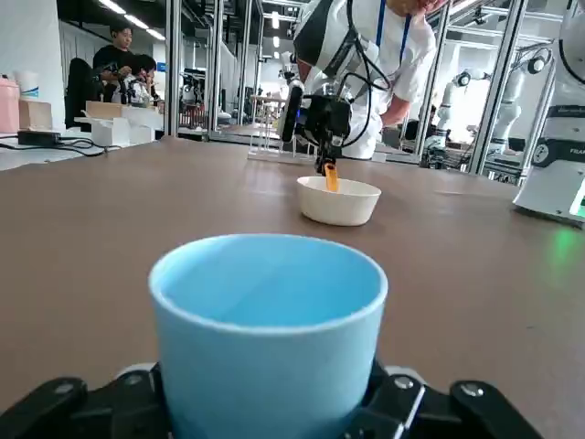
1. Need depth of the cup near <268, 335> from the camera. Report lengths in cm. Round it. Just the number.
7
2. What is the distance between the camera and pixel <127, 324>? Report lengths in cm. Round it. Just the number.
22
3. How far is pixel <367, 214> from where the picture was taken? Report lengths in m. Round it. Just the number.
0.48
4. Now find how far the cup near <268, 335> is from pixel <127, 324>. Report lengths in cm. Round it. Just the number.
18
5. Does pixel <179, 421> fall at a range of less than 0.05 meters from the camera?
No.
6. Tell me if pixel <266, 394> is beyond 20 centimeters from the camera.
No.
